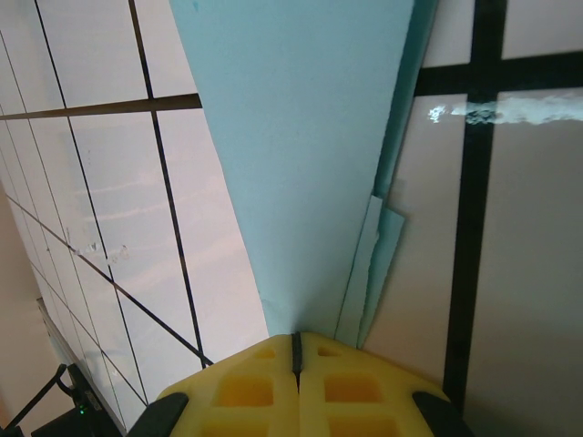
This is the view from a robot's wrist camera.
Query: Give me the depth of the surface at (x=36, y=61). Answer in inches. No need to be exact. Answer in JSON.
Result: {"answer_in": 8}
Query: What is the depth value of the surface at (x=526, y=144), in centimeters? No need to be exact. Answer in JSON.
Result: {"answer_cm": 5}
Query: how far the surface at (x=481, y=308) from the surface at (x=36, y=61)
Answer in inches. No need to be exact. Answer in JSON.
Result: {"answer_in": 9}
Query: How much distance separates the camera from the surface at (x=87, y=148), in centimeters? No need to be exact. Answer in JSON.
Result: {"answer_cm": 18}
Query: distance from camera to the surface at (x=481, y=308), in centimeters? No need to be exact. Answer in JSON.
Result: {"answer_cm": 6}
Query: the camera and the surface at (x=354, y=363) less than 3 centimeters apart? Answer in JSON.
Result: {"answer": false}
